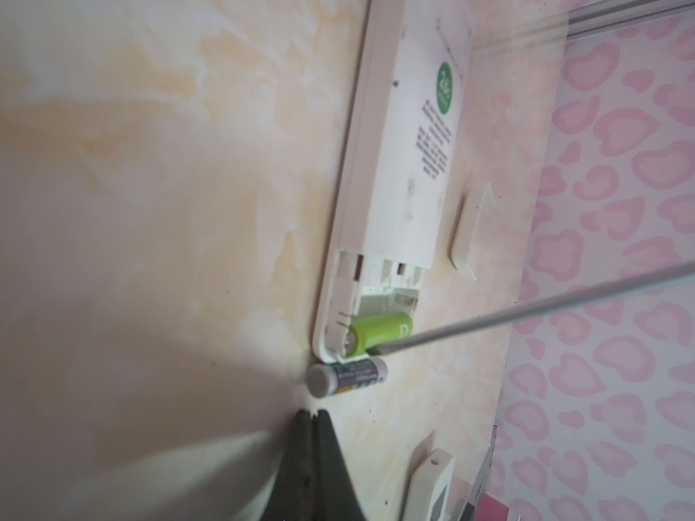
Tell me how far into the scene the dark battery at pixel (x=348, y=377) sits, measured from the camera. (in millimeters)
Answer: 97
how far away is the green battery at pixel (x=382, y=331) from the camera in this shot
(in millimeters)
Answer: 104
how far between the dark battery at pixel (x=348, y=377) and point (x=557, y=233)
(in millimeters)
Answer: 649
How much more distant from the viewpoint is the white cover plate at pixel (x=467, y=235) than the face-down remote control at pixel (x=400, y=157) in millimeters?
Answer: 103
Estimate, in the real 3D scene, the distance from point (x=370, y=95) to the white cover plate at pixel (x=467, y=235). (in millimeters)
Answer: 130
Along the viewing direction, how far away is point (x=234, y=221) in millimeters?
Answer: 65
